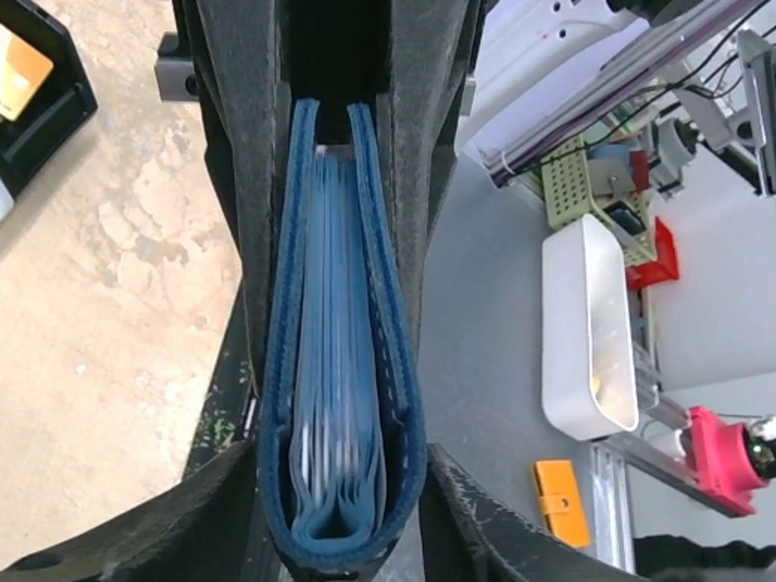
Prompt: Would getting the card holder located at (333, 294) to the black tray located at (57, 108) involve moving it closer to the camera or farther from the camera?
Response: Farther

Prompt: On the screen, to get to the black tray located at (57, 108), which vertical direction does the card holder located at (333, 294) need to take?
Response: Up

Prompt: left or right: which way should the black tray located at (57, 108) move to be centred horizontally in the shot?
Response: Right

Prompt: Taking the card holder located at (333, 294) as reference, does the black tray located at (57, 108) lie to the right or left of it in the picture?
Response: Left

